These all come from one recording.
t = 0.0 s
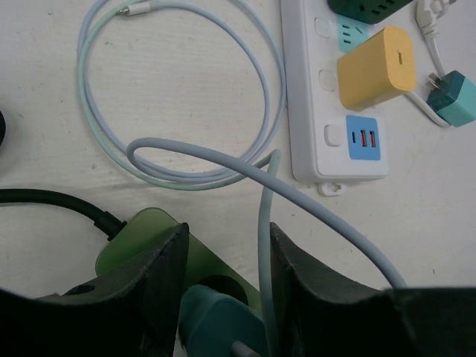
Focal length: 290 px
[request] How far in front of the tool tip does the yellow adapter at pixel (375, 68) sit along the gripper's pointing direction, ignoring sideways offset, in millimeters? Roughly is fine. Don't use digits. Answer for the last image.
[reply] Ninety-seven millimetres.
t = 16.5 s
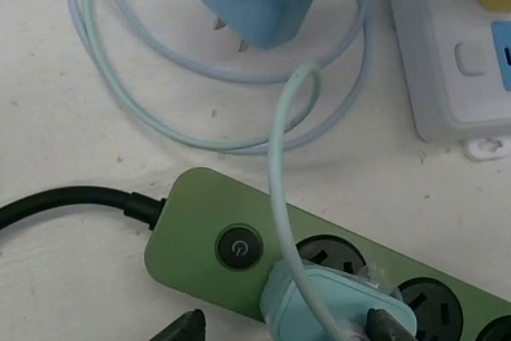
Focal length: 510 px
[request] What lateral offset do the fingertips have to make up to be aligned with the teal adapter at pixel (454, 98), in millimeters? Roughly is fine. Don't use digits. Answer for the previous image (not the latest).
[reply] Two hundred twenty-five millimetres right.
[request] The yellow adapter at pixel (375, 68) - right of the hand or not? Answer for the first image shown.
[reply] Yes.
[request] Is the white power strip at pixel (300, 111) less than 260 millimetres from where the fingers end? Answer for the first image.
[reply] Yes.
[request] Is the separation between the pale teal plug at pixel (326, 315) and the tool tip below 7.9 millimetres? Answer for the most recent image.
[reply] No.
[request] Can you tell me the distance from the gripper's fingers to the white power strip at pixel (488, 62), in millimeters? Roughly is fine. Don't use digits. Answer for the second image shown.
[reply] One hundred fifty-five millimetres.
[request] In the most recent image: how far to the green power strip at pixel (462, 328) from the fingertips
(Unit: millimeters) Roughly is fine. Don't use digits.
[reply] Ninety-two millimetres.
